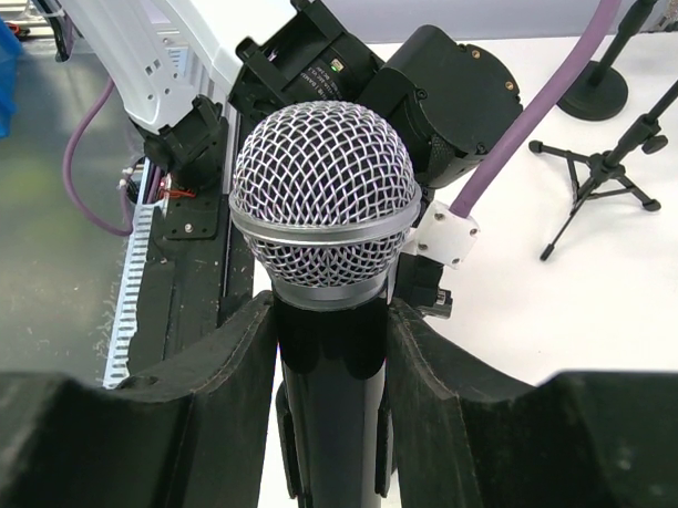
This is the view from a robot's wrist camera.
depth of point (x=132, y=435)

1.9 in

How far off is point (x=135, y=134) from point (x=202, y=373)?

26.2 in

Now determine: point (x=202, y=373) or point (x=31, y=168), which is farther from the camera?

point (x=31, y=168)

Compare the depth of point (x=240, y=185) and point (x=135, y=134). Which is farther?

point (x=135, y=134)

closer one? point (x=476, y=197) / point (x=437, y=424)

point (x=437, y=424)

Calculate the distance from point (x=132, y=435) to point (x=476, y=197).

5.5 in

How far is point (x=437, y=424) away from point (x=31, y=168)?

29.1 in

